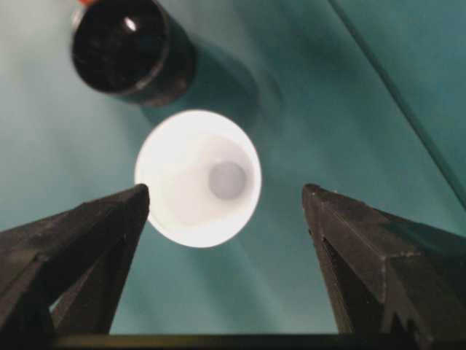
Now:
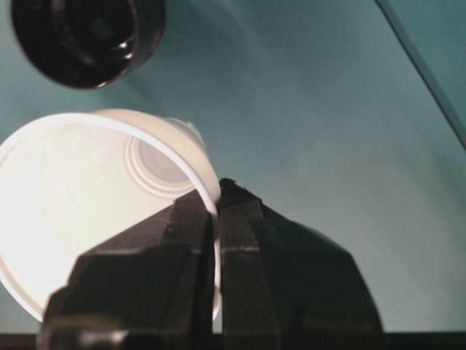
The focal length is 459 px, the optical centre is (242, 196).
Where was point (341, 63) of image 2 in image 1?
[341, 109]
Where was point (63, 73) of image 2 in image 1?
[90, 80]
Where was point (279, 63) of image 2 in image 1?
[284, 106]
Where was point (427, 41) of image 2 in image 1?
[421, 92]
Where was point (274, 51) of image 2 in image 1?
[280, 96]
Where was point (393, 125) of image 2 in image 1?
[392, 171]
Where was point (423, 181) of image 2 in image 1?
hidden
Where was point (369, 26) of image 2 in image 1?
[366, 77]
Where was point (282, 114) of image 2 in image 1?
[284, 154]
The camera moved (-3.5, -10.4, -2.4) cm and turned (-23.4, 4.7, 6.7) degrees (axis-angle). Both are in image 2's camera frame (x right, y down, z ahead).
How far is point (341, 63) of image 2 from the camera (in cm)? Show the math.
Same point in image 1: (341, 109)
Lens distortion: small
With the camera's turn undone = (341, 109) rotated by (23.4, -4.7, -6.7) degrees = (292, -123)
Shift in y = -123 - 63 = -186 px
Pixels from centre = -123 - 196 = -319 px
Depth = (focal length · move down - pixels from centre · move ahead) / shift = (459 · (-10.4) - (-319) · (-2.4)) / (-186) = (-4773.6 - 765.6) / (-186) = -5539.2 / (-186) = 29.8 cm
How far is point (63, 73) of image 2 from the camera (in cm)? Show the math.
Same point in image 1: (90, 80)
Lens distortion: small
With the camera's turn undone = (90, 80) rotated by (23.4, -4.7, -6.7) degrees = (-21, -138)
Shift in y = -138 - 73 = -211 px
Pixels from centre = -138 - 196 = -334 px
Depth = (focal length · move down - pixels from centre · move ahead) / shift = (459 · (-10.4) - (-334) · (-2.4)) / (-211) = (-4773.6 - 801.6) / (-211) = -5575.2 / (-211) = 26.4 cm
